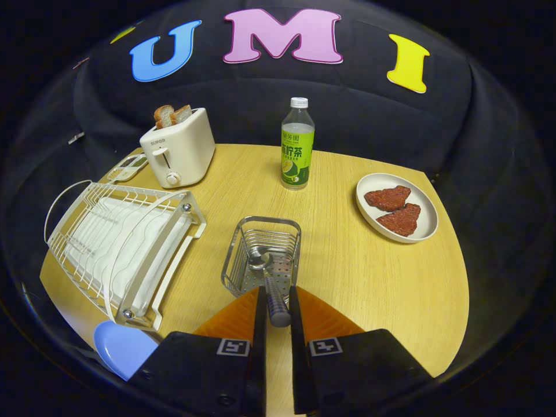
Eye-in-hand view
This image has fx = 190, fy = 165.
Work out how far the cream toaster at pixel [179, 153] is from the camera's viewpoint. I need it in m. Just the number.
0.338
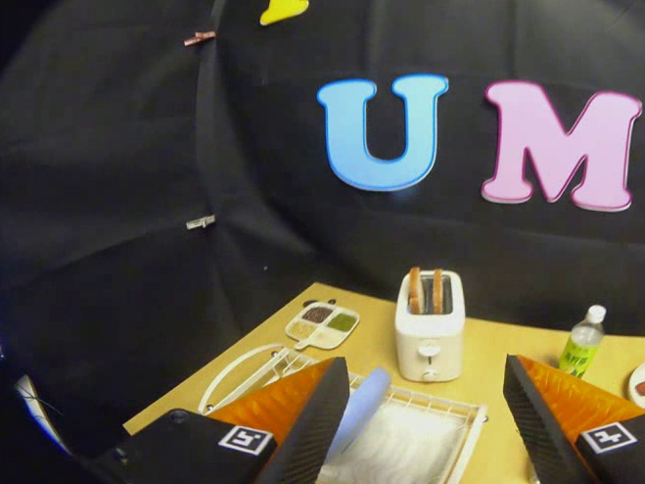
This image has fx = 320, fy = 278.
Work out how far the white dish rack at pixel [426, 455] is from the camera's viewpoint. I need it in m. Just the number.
0.369
